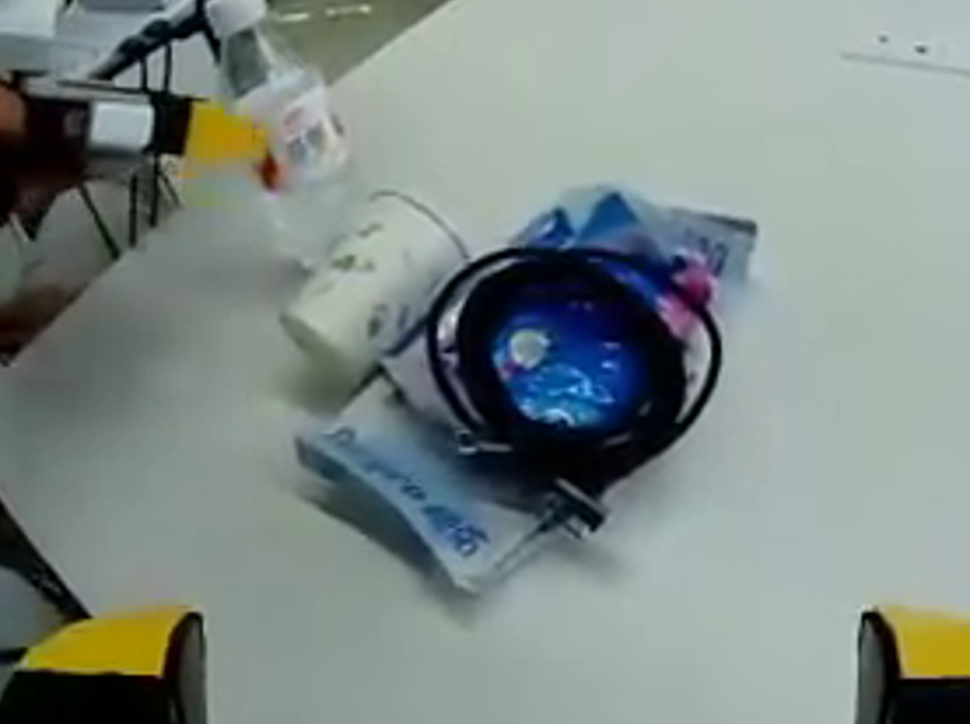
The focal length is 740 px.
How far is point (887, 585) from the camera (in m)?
0.221
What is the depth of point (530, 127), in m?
0.520
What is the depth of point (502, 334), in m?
0.313
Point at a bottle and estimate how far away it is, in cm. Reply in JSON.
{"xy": [271, 85], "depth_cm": 36.4}
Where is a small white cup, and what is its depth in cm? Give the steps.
Pixel: (379, 278)
Endpoints: (315, 359), (431, 210)
Size in pixels = sqrt((431 - 315)^2 + (359 - 210)^2) = 189 px
Physical size ≈ 9.0 cm
Distance from the camera = focal length * physical size / size in pixels = 740 * 9.0 / 189 = 35.2 cm
